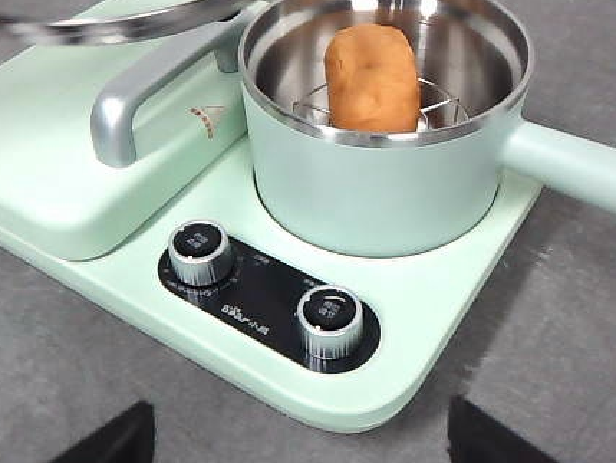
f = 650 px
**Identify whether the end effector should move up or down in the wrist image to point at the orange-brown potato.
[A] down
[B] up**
B

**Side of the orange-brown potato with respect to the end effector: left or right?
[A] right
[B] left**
A

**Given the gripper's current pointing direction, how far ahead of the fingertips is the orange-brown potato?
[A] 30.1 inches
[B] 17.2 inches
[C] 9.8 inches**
C

